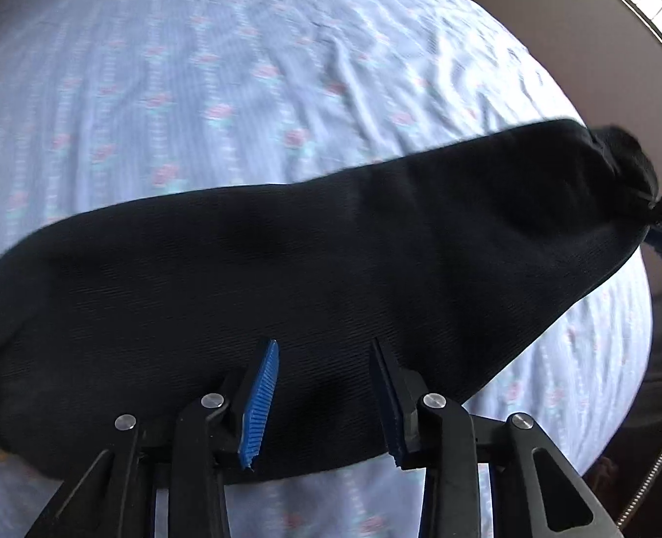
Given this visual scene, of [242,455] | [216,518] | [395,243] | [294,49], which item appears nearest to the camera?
[216,518]

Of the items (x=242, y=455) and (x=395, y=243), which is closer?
(x=242, y=455)

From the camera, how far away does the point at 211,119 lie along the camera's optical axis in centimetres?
20.9

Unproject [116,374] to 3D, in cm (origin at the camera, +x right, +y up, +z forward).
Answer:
(-11.4, -5.7, 12.4)

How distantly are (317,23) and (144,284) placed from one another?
0.340 metres

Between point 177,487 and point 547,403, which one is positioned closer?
point 177,487

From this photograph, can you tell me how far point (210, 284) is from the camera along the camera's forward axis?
0.154 metres

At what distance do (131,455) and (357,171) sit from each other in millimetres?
205

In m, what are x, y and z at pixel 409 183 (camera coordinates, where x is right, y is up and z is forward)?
(0.057, 0.061, 0.205)

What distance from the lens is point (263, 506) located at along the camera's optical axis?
15.6 centimetres

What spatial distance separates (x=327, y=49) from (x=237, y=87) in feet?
0.374

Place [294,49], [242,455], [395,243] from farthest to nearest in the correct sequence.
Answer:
[294,49]
[395,243]
[242,455]

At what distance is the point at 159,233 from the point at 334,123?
16.6 centimetres

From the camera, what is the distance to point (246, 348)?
145 millimetres

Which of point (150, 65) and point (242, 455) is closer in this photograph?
point (242, 455)

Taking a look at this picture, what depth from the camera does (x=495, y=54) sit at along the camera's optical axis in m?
0.362

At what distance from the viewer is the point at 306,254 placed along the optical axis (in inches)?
6.81

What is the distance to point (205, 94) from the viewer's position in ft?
0.703

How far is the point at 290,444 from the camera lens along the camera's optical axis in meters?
0.141

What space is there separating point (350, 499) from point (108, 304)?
0.204 metres

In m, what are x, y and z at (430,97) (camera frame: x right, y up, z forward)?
(0.107, 0.182, 0.272)

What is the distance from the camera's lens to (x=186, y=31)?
0.754ft

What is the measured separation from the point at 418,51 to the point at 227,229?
332mm
